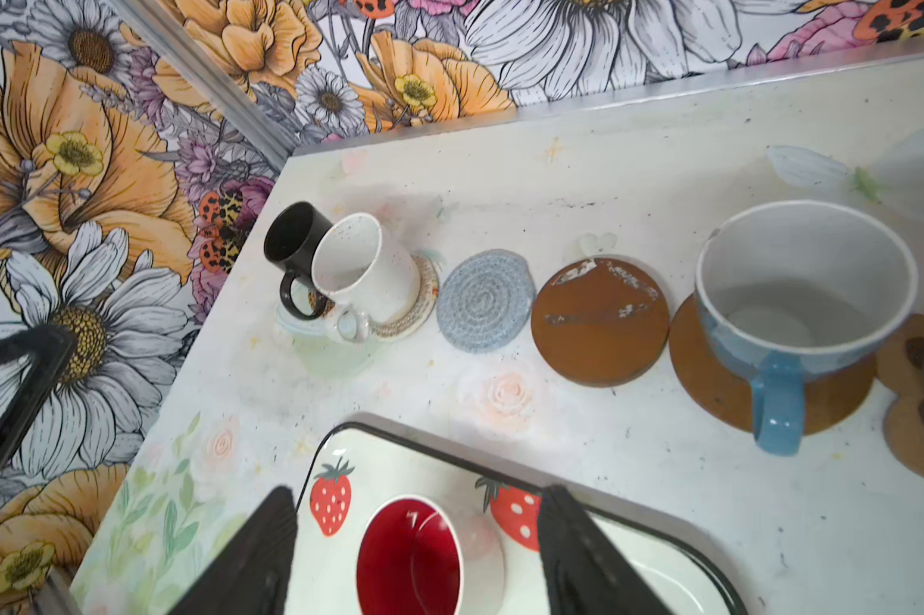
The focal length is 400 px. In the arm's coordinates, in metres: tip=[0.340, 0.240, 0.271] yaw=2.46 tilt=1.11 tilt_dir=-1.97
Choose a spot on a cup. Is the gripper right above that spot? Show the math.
Cup: pixel (806, 271)
Spot straight below the gripper: (589, 535)
Gap right in the picture ≈ 0.163 m
Gap up in the picture ≈ 0.124 m
Picture right, in the arm's axes = (cos(yaw), sin(yaw)) = (cos(2.46), sin(2.46)) = (-0.777, 0.630)
Picture up, in the arm's axes = (-sin(yaw), cos(yaw)) = (-0.630, -0.777)
Move = gap right · picture right + gap up · picture up = 0.163 · (-0.777, 0.630) + 0.124 · (-0.630, -0.777) = (-0.205, 0.006) m
Goal = tip + move = (0.340, 0.240) + (-0.205, 0.006) = (0.135, 0.246) m
Distance to move = √((-0.205)² + 0.006²) = 0.205 m
Lined up (within 0.02 m)? 0.205 ≥ 0.02, so no
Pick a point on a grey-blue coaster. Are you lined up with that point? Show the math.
Grey-blue coaster: pixel (489, 289)
Spot straight below the gripper: (589, 535)
Gap right in the picture ≈ -0.052 m
Gap up in the picture ≈ 0.206 m
Picture right, in the arm's axes = (cos(yaw), sin(yaw)) = (cos(2.46), sin(2.46)) = (-0.777, 0.630)
Picture up, in the arm's axes = (-sin(yaw), cos(yaw)) = (-0.630, -0.777)
Move = gap right · picture right + gap up · picture up = -0.052 · (-0.777, 0.630) + 0.206 · (-0.630, -0.777) = (-0.089, -0.193) m
Goal = tip + move = (0.340, 0.240) + (-0.089, -0.193) = (0.251, 0.047) m
Distance to move = √((-0.089)² + (-0.193)²) = 0.213 m
Lined up (within 0.02 m)? 0.213 ≥ 0.02, so no
